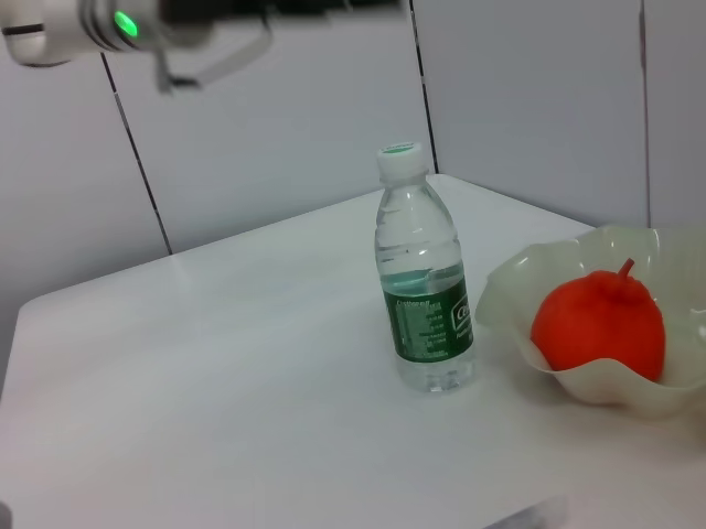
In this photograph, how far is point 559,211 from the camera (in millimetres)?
764

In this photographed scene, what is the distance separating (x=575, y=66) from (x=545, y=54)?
0.044 m

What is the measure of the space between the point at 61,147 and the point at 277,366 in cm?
44.1

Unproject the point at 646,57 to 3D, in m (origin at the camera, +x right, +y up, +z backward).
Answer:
(0.246, 0.179, -0.580)

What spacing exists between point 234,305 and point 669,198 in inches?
17.03

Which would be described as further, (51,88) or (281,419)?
(51,88)

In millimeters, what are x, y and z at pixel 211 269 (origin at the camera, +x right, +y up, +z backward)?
(-181, -4, -810)

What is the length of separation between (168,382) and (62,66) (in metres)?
0.426

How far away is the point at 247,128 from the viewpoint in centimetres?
87.6

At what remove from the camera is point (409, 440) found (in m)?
0.445

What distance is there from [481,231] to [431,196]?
320 mm

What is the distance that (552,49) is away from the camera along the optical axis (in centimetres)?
68.3

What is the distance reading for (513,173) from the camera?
32.44 inches

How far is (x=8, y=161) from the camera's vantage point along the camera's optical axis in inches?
31.16

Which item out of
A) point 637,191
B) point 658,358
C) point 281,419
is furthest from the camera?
point 637,191

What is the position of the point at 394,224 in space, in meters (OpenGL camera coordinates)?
(0.023, 0.028, -0.445)

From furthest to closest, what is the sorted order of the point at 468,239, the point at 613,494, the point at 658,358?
1. the point at 468,239
2. the point at 658,358
3. the point at 613,494

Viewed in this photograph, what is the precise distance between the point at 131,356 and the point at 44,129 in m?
0.333

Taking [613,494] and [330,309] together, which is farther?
[330,309]

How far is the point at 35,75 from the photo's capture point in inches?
30.37

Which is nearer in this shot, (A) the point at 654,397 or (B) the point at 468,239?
(A) the point at 654,397

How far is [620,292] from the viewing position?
0.434 meters

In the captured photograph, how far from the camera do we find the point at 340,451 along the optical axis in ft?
1.468
